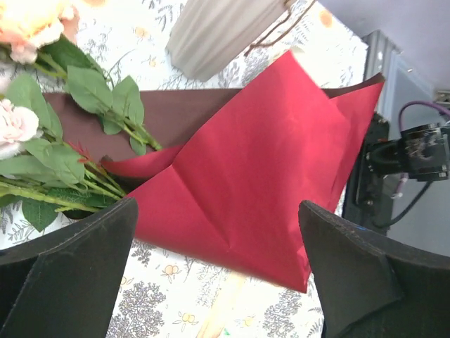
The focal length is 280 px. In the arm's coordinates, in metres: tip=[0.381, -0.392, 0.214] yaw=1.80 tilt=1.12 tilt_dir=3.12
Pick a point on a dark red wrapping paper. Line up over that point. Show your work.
Dark red wrapping paper: at (221, 198)
Where the gripper would land: (153, 212)
Offset right in the image ≈ 0.079 m
Offset up in the image ≈ 0.017 m
Image right, in the arm's axes = (cos(yaw), sin(yaw)) = (cos(1.80), sin(1.80)) = (-0.227, 0.974)
Image up, in the arm's axes = (-sin(yaw), cos(yaw)) = (-0.974, -0.227)
Move = offset right × image right + offset up × image up = 0.079 × (-0.227, 0.974) + 0.017 × (-0.974, -0.227) = (-0.034, 0.073) m
New position = tip + move = (0.381, -0.392) + (-0.034, 0.073) = (0.347, -0.319) m
Distance to move = √((-0.034)² + 0.073²) = 0.081 m
Lined up before the move (within 0.02 m)? 0.081 ≥ 0.02, so no
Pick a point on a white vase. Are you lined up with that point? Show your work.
White vase: at (213, 29)
Where the gripper would land: (153, 212)
Offset right in the image ≈ 0.039 m
Offset up in the image ≈ 0.182 m
Image right, in the arm's axes = (cos(yaw), sin(yaw)) = (cos(1.80), sin(1.80)) = (-0.227, 0.974)
Image up, in the arm's axes = (-sin(yaw), cos(yaw)) = (-0.974, -0.227)
Move = offset right × image right + offset up × image up = 0.039 × (-0.227, 0.974) + 0.182 × (-0.974, -0.227) = (-0.186, -0.003) m
New position = tip + move = (0.381, -0.392) + (-0.186, -0.003) = (0.195, -0.395) m
Distance to move = √((-0.186)² + (-0.003)²) = 0.186 m
Lined up (within 0.02 m)? 0.186 ≥ 0.02, so no
